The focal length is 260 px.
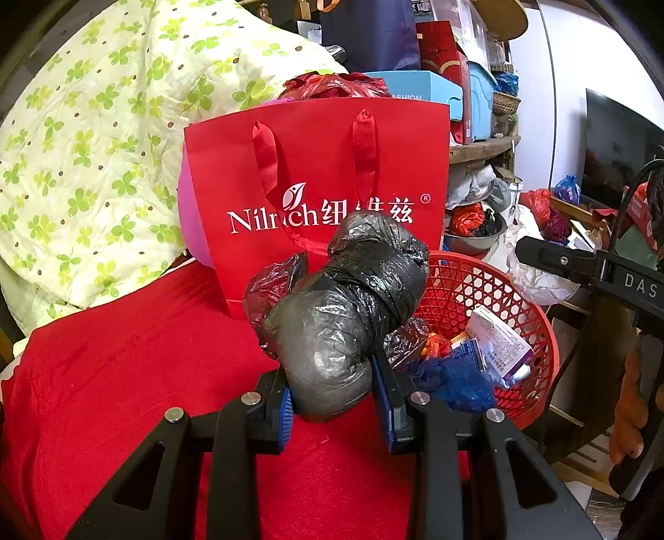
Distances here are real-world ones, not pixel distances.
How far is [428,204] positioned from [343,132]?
5.71 inches

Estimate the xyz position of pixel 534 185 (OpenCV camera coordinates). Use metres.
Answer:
(1.637, -0.804, 1.452)

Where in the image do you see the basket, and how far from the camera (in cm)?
[535, 332], 23.0 cm

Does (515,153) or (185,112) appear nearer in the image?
(185,112)

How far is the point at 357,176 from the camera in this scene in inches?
11.40

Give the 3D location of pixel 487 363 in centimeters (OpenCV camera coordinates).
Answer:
(17.4, 8.8, 23.8)

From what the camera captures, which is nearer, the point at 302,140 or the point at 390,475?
the point at 390,475

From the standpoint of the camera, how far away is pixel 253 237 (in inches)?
13.55

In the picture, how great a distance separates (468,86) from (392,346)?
843 mm

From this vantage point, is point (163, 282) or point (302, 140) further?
point (163, 282)

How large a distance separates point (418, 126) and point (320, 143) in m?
0.12

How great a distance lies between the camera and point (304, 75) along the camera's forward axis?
35.6 centimetres

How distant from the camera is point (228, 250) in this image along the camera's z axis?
35.6 cm

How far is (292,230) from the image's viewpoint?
0.34m

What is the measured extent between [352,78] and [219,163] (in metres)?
0.31

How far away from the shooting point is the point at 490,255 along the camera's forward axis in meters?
1.26

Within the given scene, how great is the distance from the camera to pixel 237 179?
0.966 ft

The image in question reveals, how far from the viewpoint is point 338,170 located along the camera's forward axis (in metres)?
0.29
